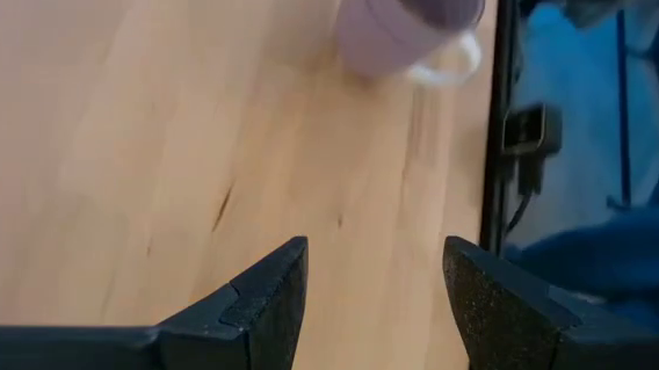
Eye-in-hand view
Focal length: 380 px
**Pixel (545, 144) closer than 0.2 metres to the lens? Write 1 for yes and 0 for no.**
0

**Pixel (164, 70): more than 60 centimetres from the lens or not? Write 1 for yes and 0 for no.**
0

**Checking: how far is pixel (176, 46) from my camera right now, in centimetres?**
27.0 centimetres

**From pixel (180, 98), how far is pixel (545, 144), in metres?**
0.306 metres

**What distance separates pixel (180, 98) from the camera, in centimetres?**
26.5 centimetres

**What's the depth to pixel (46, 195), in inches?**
8.8 inches

